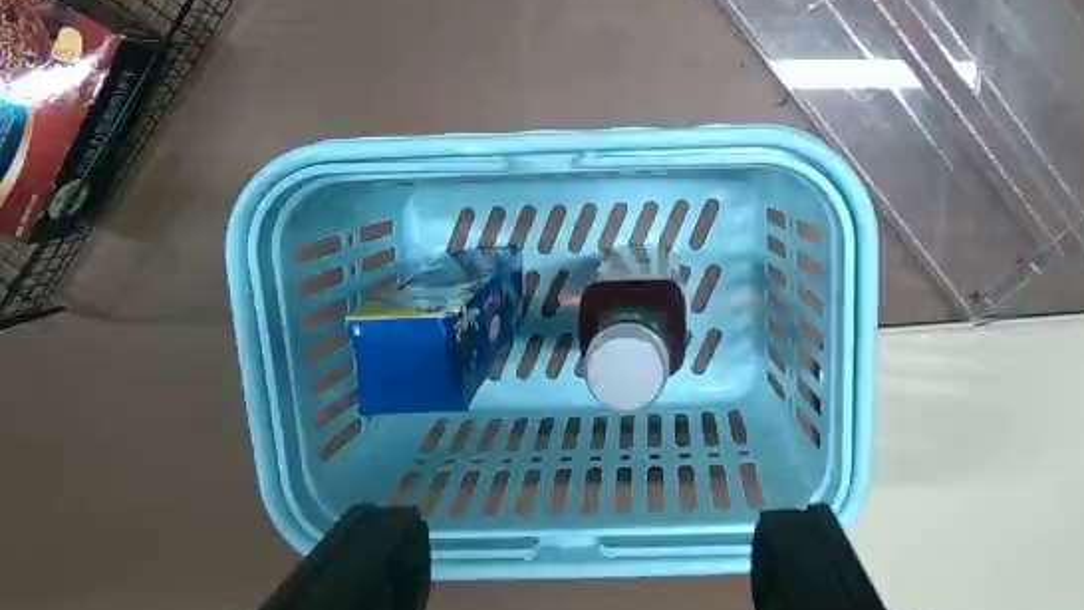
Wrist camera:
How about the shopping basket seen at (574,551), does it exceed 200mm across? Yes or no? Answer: yes
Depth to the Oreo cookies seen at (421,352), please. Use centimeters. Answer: 38cm
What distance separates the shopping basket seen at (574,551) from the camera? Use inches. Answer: 16in
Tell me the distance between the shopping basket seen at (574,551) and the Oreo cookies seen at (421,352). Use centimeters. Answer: 14cm
